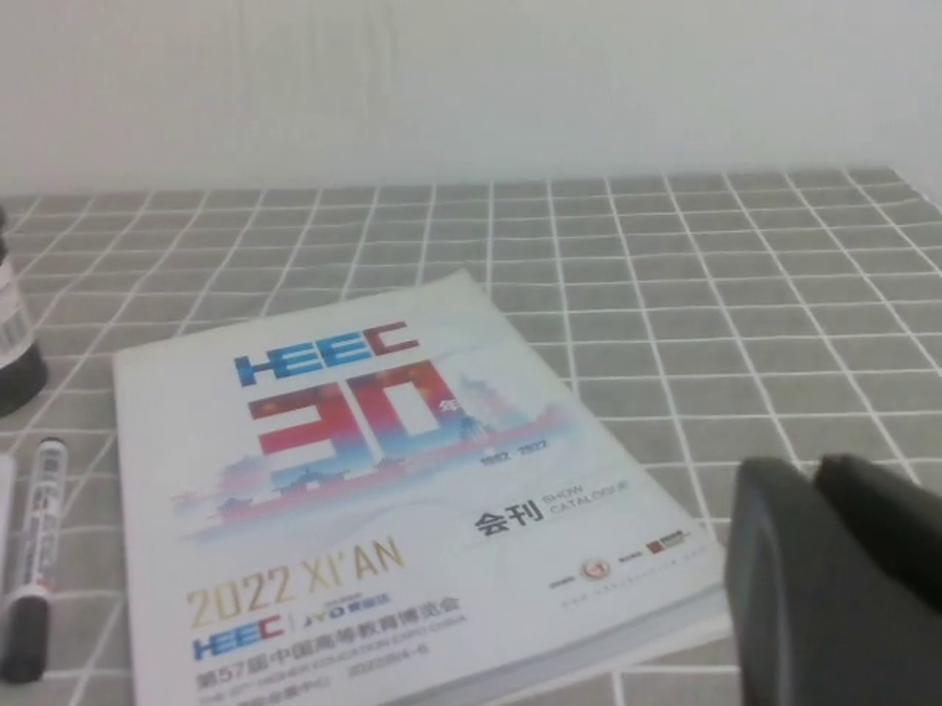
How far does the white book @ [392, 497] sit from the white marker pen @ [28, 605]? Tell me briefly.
About 14.4cm, straight-line.
